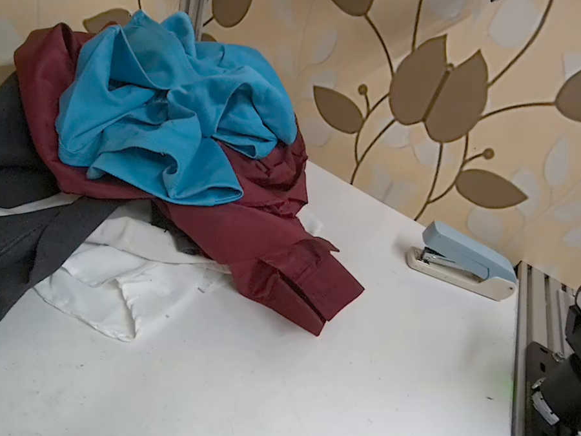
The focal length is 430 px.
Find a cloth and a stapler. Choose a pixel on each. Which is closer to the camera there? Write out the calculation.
Cloth: pixel (166, 96), depth ≈ 47.0 cm
Stapler: pixel (458, 260), depth ≈ 60.3 cm
Comparison: 47.0 < 60.3
Closer: cloth
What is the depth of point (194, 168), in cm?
46.1
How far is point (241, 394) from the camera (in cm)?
39.1
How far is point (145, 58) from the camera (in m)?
0.472
